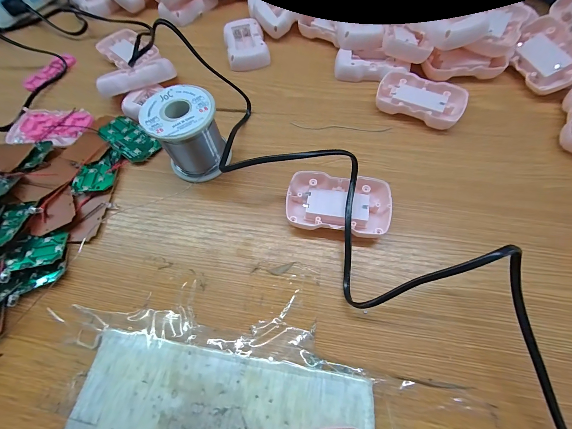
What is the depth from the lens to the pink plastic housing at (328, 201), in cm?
22.7
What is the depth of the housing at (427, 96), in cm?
28.1
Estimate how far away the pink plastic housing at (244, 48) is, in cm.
34.0
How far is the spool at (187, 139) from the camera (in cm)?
24.2
